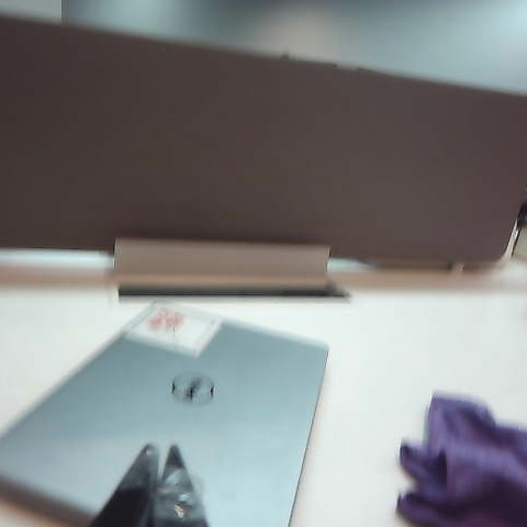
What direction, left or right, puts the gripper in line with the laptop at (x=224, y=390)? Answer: I'm going with right.
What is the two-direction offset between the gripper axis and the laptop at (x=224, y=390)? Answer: It's 2.0 centimetres to the right and 26.3 centimetres down.
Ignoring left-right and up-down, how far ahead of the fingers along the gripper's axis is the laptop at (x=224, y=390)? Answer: I'd say 30.1 centimetres.
